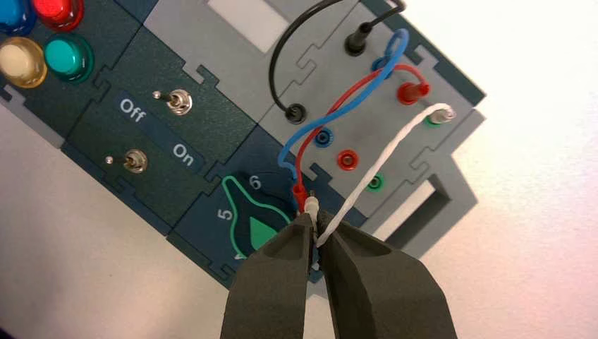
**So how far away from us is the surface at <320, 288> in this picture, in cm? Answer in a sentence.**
The estimated depth of the surface at <320, 288> from the camera is 21.8 cm.

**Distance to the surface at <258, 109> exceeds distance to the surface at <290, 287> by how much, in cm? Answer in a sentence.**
Behind the surface at <290, 287>, at a greater camera distance, sits the surface at <258, 109>, by 12.6 cm.

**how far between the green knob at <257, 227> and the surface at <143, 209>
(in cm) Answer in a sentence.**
The distance separating the green knob at <257, 227> and the surface at <143, 209> is roughly 9.1 cm.

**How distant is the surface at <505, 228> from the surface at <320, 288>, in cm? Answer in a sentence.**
The surface at <320, 288> and the surface at <505, 228> are 20.0 cm apart.

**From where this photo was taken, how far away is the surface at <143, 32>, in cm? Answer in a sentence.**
From the lens, the surface at <143, 32> is about 19.5 cm away.

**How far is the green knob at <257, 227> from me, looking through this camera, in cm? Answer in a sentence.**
In this image, the depth of the green knob at <257, 227> is roughly 19.1 cm.

